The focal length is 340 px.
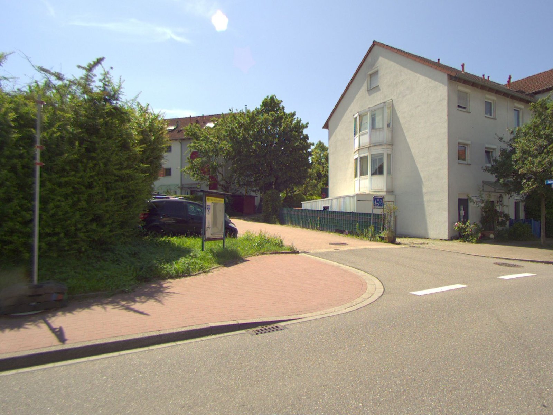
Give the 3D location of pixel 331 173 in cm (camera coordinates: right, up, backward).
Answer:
(428, 252, -2603)

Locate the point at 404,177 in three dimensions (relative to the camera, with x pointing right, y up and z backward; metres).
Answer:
(7.50, 1.65, -19.48)

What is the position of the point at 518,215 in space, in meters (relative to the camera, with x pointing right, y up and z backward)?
(15.18, -0.50, -20.47)

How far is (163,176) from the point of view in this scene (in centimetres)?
4060

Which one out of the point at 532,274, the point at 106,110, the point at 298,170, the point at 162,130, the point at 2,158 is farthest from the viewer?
the point at 298,170

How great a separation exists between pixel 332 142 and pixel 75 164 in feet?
69.8

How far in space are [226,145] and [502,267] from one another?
2692 cm

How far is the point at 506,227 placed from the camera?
60.6ft

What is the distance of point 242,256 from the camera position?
9689mm

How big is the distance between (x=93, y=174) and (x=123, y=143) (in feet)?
4.11

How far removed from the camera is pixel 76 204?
261 inches

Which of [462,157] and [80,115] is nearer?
[80,115]

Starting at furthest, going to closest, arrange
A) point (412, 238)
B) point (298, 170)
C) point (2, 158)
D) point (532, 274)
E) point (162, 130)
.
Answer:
1. point (298, 170)
2. point (412, 238)
3. point (162, 130)
4. point (532, 274)
5. point (2, 158)

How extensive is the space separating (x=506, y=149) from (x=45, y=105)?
18.7 metres

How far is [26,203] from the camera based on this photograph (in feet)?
19.5

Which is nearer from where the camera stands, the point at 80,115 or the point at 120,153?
the point at 80,115

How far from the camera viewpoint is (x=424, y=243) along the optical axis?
47.3 ft

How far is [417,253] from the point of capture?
36.3 ft

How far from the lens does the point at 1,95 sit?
580 centimetres

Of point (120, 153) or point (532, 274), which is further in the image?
point (532, 274)

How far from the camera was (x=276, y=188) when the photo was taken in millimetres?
27584

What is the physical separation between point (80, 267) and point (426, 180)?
1679cm

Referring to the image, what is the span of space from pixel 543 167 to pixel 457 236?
4.74 meters
